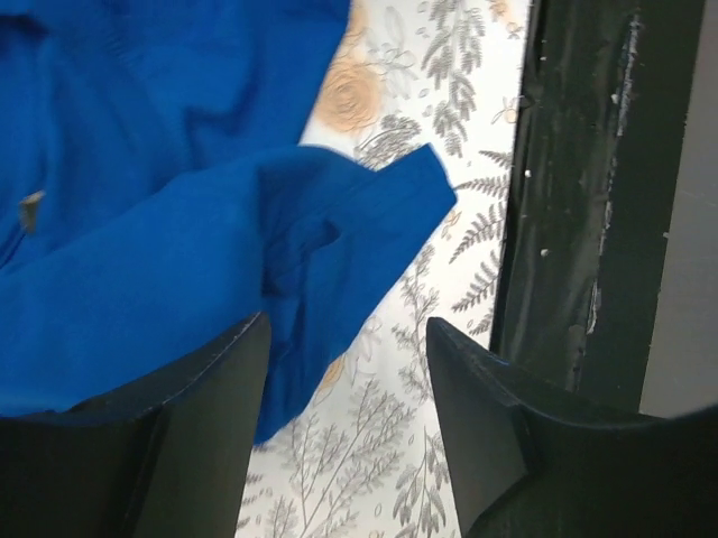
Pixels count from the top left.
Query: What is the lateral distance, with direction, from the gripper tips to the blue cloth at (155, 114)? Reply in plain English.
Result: In the left-right direction, the blue cloth is displaced from the claw by 9.0 cm to the left.
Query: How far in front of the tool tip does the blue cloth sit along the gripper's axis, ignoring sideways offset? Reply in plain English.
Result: Along where the gripper points, the separation between its tips and the blue cloth is 10.4 cm.
